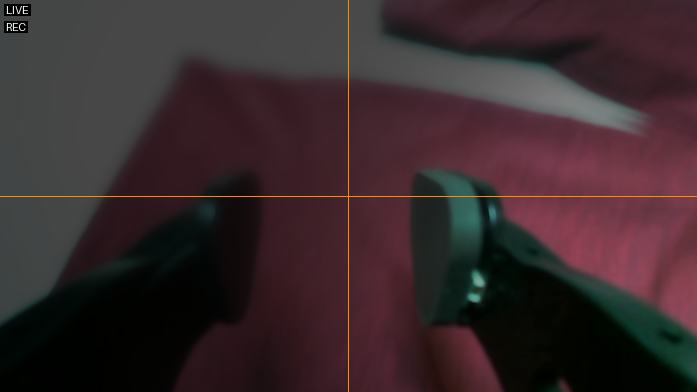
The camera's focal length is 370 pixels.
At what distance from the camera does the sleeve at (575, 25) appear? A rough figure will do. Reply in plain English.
8 inches or so.
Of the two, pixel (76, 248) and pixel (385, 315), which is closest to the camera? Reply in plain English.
Pixel (385, 315).
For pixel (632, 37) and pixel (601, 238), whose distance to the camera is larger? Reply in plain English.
Pixel (632, 37) is farther.
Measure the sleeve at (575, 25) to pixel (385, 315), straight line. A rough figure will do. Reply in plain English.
They're about 7 inches apart.
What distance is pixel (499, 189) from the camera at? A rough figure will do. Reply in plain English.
About 7 inches.
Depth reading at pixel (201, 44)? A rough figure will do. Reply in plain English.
Depth: 9 inches.
